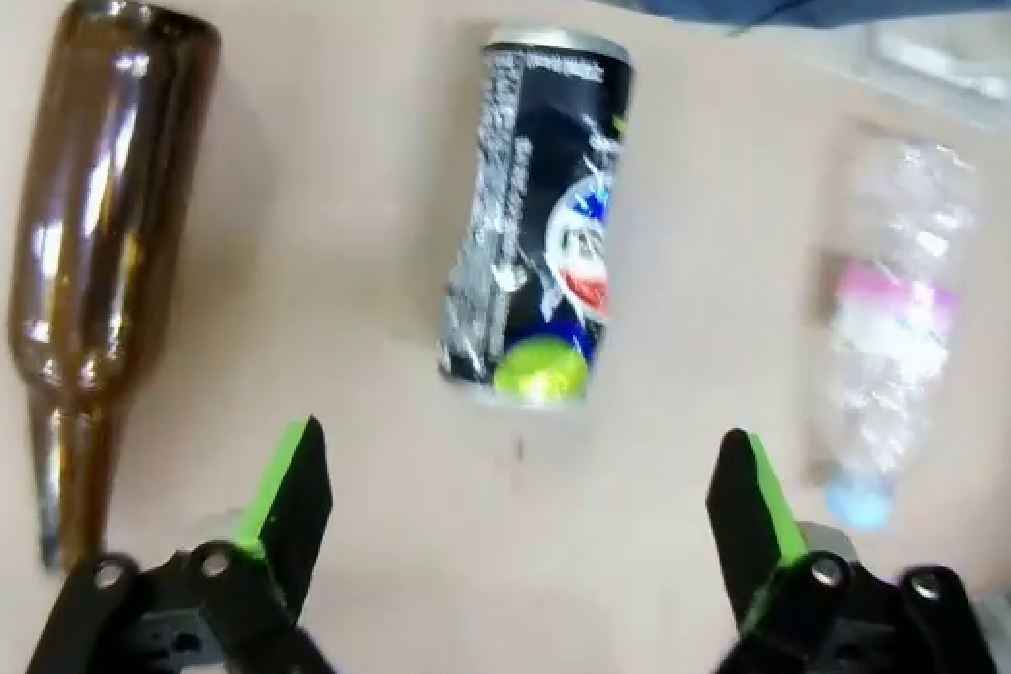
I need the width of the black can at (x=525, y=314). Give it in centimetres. 4.1 cm.
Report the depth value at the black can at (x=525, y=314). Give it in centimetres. 21.5 cm.
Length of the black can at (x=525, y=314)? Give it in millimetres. 116 mm.
